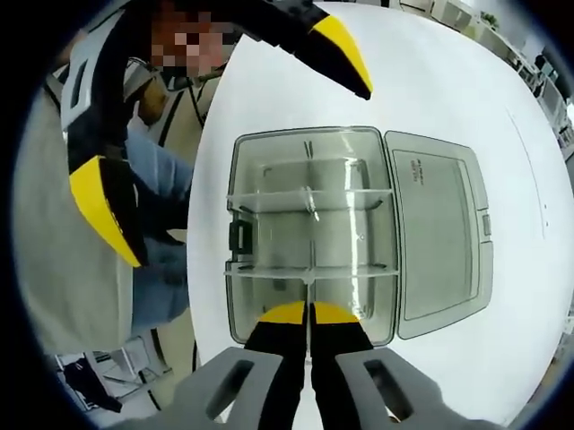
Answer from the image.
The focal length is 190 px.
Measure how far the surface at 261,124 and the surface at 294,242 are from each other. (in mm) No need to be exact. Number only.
137
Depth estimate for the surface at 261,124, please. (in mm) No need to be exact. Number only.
194
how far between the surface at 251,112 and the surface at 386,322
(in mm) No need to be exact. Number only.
254
